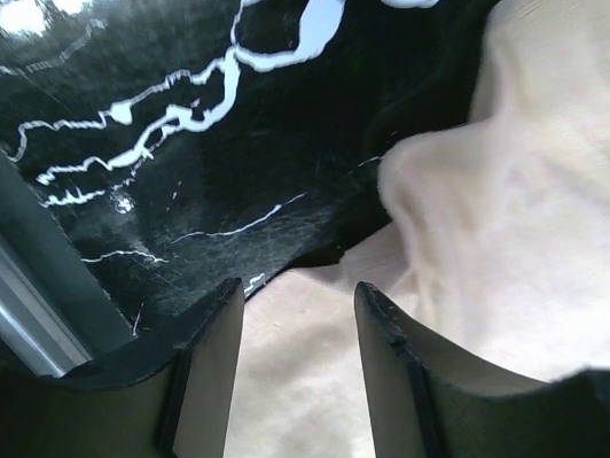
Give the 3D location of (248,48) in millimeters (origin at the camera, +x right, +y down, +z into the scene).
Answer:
(-18, -56, 140)

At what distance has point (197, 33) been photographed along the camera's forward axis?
0.14 meters

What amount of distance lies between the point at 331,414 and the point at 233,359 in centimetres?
10.8

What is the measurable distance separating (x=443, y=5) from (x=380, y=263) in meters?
0.09

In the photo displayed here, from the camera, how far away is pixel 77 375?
6.9cm

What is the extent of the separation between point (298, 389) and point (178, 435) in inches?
5.35

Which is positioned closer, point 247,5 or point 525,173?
point 247,5

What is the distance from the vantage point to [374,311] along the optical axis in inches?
4.60

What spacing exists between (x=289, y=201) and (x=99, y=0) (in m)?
0.09

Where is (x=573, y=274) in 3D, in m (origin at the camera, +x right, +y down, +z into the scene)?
(0.114, 0.019, 0.187)

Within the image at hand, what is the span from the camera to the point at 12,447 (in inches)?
1.54

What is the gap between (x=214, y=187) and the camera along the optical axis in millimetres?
162

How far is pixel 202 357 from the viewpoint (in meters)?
0.09

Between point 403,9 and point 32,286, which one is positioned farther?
point 32,286

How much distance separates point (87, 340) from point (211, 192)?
0.362 feet

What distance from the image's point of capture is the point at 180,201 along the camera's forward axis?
164mm

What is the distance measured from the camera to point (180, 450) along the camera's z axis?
0.256ft

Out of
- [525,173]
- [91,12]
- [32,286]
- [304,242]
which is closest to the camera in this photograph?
[91,12]

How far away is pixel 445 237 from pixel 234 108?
0.293ft

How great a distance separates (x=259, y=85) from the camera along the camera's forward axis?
0.15 m

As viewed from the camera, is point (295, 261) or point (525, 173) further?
point (295, 261)

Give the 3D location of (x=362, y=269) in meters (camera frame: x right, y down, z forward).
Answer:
(0.023, 0.016, 0.180)

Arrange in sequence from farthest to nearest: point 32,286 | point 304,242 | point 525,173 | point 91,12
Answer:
1. point 32,286
2. point 304,242
3. point 525,173
4. point 91,12
